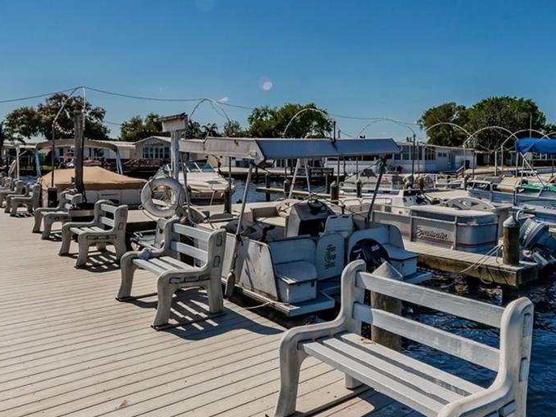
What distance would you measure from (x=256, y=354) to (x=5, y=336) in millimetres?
2834

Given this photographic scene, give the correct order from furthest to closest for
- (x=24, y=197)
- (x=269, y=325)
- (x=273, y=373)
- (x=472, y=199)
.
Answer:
1. (x=24, y=197)
2. (x=472, y=199)
3. (x=269, y=325)
4. (x=273, y=373)

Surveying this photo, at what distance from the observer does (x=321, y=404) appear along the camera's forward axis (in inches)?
165

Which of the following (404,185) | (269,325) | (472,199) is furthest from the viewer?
(404,185)

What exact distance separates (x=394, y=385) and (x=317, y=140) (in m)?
5.14

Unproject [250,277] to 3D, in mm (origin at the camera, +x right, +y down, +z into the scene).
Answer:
(-352, 1033, 8334)

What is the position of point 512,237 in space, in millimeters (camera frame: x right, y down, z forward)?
(5274, 654, 11782)

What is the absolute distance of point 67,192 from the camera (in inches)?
610

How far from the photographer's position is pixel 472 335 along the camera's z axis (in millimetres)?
9569

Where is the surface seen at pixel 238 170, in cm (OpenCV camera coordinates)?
(-84, -87, 1356)

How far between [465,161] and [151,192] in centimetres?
3879

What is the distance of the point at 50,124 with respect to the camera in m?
85.0

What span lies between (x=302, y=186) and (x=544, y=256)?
26251 mm

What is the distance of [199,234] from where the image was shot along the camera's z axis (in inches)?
282

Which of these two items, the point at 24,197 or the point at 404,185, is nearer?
the point at 24,197

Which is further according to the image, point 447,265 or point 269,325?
point 447,265

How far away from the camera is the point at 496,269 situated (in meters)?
12.0

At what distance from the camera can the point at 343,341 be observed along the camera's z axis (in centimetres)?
399

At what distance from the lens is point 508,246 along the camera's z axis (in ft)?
38.9

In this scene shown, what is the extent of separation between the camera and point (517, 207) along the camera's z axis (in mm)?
18580

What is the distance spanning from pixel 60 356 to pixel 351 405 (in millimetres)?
3015

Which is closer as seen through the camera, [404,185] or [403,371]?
[403,371]

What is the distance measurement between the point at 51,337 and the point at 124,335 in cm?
75
